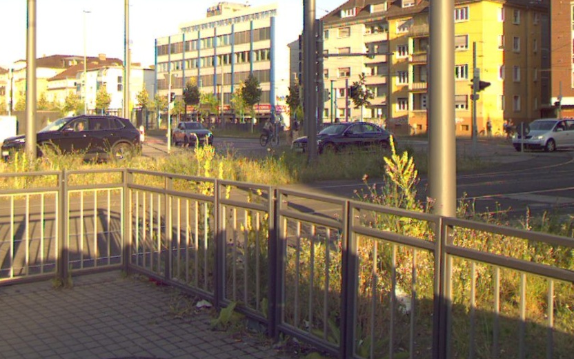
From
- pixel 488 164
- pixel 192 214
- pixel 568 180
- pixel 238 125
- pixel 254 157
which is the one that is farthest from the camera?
pixel 238 125

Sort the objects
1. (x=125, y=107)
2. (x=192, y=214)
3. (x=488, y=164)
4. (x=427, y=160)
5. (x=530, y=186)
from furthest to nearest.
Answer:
(x=125, y=107), (x=488, y=164), (x=530, y=186), (x=427, y=160), (x=192, y=214)

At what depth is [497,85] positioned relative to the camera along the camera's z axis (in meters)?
82.4

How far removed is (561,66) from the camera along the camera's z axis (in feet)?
242

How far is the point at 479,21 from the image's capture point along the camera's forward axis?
3125 inches

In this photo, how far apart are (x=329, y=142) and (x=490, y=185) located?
32.8 ft

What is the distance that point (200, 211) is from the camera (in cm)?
594

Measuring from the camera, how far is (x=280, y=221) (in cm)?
946

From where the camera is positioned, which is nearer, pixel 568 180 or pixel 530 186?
pixel 530 186

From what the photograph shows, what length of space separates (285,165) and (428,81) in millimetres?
11132

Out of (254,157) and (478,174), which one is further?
(254,157)

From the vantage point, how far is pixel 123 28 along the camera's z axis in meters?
40.5

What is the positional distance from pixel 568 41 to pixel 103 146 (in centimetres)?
6490

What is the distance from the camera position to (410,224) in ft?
24.0

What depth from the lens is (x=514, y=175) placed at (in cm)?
1731

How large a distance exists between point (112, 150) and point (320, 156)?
595 centimetres

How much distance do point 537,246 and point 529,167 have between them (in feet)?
44.1

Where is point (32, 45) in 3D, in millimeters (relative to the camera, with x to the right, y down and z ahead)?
(-6203, -3117, 15621)

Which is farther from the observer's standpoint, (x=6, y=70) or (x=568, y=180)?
(x=6, y=70)

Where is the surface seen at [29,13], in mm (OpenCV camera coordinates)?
(-6268, -3857, 15537)

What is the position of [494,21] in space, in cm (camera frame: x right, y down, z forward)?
(2338, -1770, 8135)

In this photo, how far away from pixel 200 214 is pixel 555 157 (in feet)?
66.7

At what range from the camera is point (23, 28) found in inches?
610
